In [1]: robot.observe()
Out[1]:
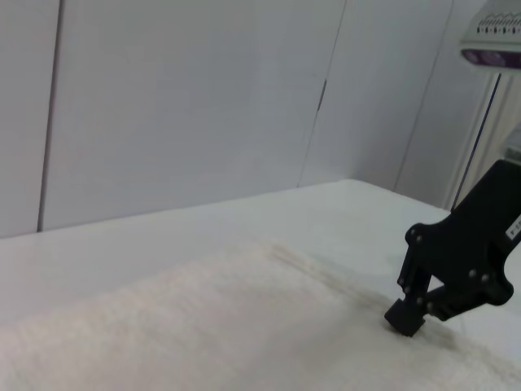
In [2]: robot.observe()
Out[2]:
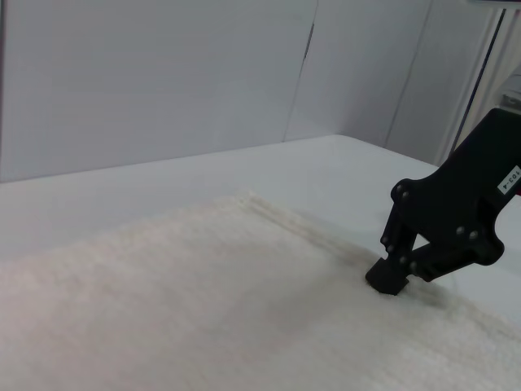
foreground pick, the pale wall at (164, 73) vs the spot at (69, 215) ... The spot at (69, 215).
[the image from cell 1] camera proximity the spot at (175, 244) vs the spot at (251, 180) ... The spot at (175, 244).
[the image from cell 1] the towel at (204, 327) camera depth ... 34.5cm.
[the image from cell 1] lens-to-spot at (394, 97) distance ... 87.5cm.
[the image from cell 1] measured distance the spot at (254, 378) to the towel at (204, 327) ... 5.8cm.
